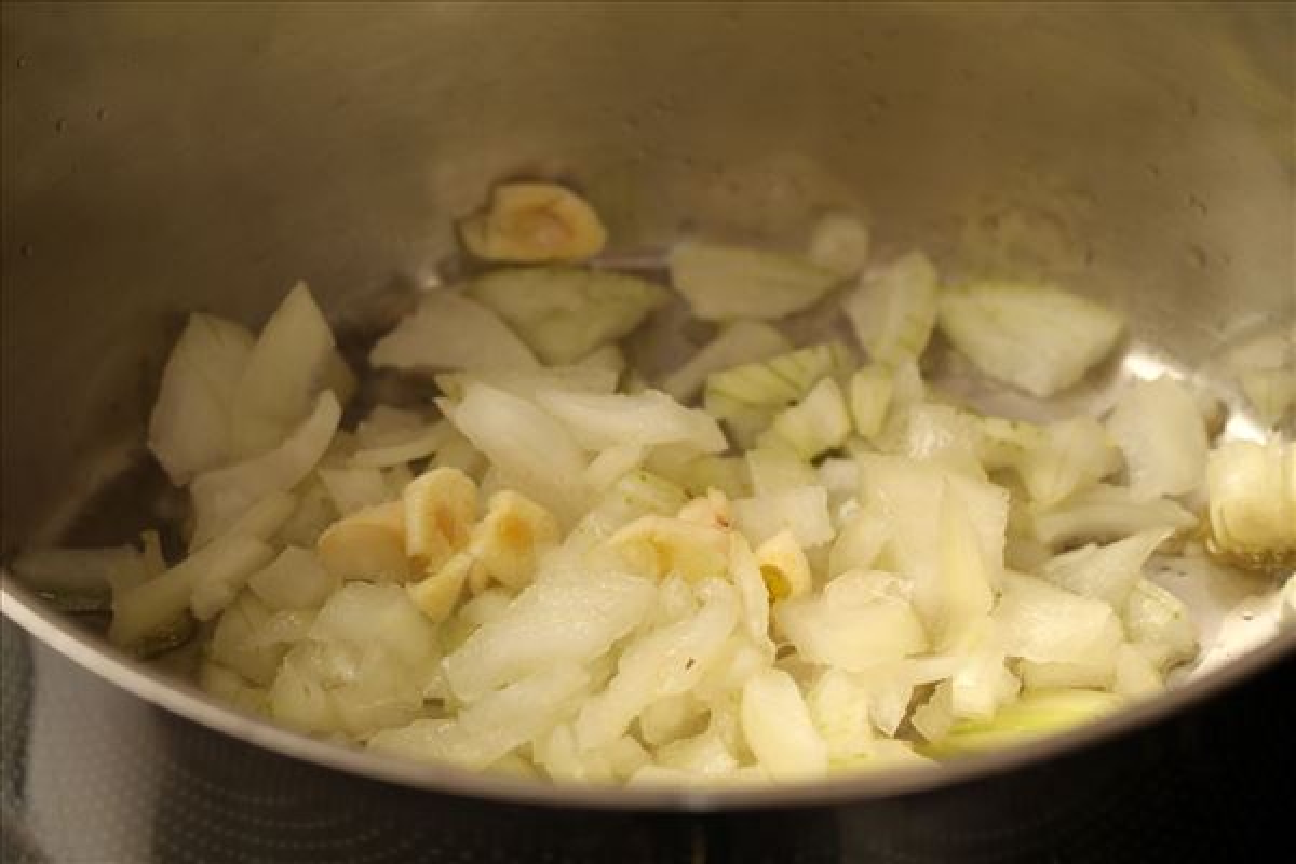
Operator: Say the depth of the golden browned garlic slice at pixel x=534, y=225. No need to be exact.
Robot: 15 in
Operator: Quick question, how long is the chopped onion at pixel x=567, y=307? No need to be exact.
Robot: 1 in
